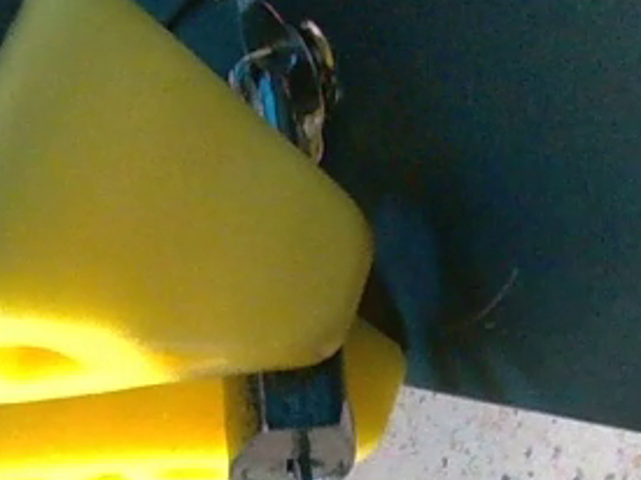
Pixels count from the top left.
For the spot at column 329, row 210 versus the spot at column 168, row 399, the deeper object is the spot at column 168, row 399.
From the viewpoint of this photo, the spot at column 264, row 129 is 8.3 cm away.
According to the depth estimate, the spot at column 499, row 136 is 8.2 cm from the camera.
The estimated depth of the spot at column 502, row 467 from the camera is 25.8 cm.
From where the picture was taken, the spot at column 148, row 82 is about 7.9 cm away.
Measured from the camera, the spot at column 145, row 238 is 7.7 cm away.
